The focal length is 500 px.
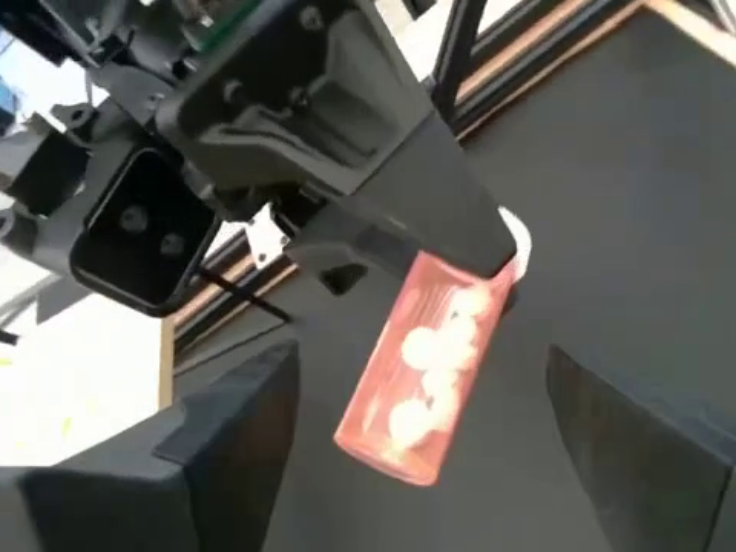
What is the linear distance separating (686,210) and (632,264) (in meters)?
0.05

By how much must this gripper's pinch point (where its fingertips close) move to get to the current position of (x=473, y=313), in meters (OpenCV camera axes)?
(0.010, -0.012, 0.003)

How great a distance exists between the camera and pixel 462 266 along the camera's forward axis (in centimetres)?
11.2

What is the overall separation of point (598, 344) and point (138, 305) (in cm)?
30.0

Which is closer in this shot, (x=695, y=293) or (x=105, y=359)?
(x=695, y=293)

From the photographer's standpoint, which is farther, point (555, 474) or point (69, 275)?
point (555, 474)

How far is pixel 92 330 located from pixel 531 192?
1.265 ft

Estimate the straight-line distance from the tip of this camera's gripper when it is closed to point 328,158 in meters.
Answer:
0.06

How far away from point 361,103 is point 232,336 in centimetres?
45.8

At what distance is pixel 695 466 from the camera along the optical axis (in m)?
0.06

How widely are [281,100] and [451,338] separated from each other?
0.07 m

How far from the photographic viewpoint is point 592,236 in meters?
0.37

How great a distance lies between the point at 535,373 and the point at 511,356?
23 millimetres

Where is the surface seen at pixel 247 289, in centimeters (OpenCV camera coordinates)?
(-13.0, 1.4, 54.1)

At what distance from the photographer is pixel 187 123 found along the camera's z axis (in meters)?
0.11

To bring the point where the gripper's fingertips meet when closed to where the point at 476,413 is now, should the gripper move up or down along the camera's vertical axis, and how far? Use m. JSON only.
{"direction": "down", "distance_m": 0.083}

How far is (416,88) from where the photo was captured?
0.12 meters

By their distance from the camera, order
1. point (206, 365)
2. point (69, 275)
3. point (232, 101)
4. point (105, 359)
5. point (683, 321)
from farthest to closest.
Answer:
1. point (206, 365)
2. point (105, 359)
3. point (683, 321)
4. point (69, 275)
5. point (232, 101)

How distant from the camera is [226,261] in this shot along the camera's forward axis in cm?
57.3

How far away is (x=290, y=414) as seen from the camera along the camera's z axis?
9.4 cm

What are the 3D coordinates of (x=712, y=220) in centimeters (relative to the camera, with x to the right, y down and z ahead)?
(23.6, -3.8, 33.0)

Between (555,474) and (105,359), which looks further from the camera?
(105,359)

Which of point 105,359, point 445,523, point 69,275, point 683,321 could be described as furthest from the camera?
point 105,359

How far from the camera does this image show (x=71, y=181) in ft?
0.49

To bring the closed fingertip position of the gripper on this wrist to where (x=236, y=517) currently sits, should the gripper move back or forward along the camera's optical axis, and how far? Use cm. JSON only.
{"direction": "back", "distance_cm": 3.9}

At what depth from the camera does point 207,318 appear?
0.57 metres

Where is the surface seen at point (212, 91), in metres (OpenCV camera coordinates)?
(-0.035, -0.041, 0.112)
